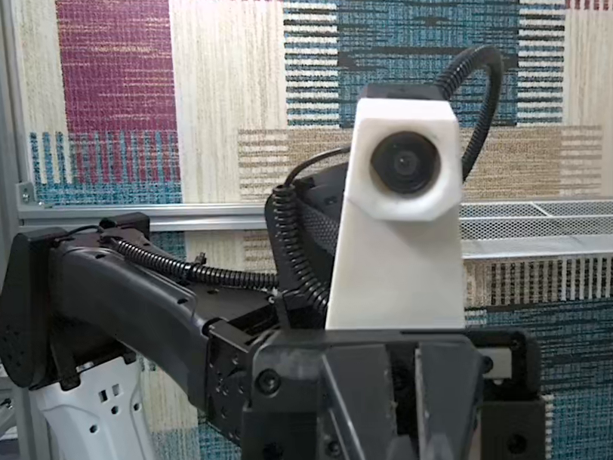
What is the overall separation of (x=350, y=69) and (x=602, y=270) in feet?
1.565

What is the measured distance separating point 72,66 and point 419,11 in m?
0.447

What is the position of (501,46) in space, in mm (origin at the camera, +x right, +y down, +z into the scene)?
(274, -242, 660)

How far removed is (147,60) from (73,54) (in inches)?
3.39

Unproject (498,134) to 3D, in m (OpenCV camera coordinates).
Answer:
(0.277, -0.128, 0.686)

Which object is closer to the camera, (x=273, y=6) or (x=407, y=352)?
(x=407, y=352)

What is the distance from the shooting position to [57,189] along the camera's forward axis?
74.6 centimetres

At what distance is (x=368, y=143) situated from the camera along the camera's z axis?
151 millimetres

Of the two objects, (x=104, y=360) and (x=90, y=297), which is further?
(x=104, y=360)

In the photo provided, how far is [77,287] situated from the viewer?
424mm

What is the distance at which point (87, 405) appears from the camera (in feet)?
1.514

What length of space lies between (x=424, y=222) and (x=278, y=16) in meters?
0.586

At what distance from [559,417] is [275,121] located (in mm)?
611

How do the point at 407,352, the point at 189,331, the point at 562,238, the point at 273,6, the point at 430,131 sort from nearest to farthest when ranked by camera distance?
the point at 430,131 → the point at 407,352 → the point at 189,331 → the point at 562,238 → the point at 273,6

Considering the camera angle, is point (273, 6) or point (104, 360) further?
point (273, 6)

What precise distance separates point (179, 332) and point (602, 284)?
64.8 cm

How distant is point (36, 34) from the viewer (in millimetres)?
706

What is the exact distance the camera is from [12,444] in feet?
3.311

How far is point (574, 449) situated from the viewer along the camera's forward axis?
776 mm

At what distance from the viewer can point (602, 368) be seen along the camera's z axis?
2.448ft

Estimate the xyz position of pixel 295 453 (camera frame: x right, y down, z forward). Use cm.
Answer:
(-0.1, 6.6, 17.6)

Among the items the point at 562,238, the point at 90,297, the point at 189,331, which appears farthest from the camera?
the point at 562,238

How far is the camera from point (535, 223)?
0.636 metres
